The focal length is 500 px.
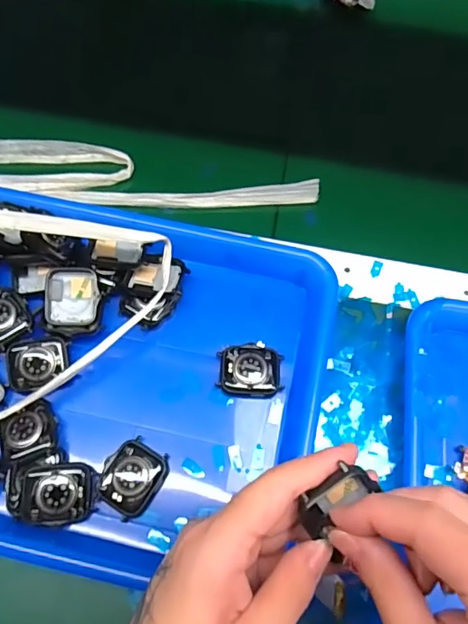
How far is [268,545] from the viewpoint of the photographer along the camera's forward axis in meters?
0.24

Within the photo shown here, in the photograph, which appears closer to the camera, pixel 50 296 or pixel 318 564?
pixel 318 564

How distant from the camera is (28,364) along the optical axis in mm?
349

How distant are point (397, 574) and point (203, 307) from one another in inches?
9.32

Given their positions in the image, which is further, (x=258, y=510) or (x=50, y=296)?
(x=50, y=296)

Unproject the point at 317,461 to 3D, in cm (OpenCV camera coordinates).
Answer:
(3.8, 6.8, 22.6)

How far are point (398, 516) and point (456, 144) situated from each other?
36.19 inches

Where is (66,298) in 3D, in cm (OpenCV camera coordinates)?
(-12.5, -1.0, 36.9)

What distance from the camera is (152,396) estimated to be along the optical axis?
0.36 metres

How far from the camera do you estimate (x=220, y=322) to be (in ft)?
1.28

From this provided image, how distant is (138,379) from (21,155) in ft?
0.78

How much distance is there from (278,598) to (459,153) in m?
0.95

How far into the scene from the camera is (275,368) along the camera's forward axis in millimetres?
364

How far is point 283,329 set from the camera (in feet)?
1.27

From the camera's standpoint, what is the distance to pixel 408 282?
40.7 centimetres

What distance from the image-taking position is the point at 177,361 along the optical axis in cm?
37.4

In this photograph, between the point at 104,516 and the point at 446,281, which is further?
the point at 446,281

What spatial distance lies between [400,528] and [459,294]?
0.862ft

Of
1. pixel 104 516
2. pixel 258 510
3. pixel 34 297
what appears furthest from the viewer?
pixel 34 297

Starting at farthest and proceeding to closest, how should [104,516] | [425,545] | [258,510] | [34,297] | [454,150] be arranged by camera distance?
1. [454,150]
2. [34,297]
3. [104,516]
4. [258,510]
5. [425,545]

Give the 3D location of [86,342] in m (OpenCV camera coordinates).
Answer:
(-0.110, 0.023, 0.368)

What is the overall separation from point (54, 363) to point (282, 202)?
22.9 centimetres

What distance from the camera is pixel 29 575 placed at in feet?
1.16
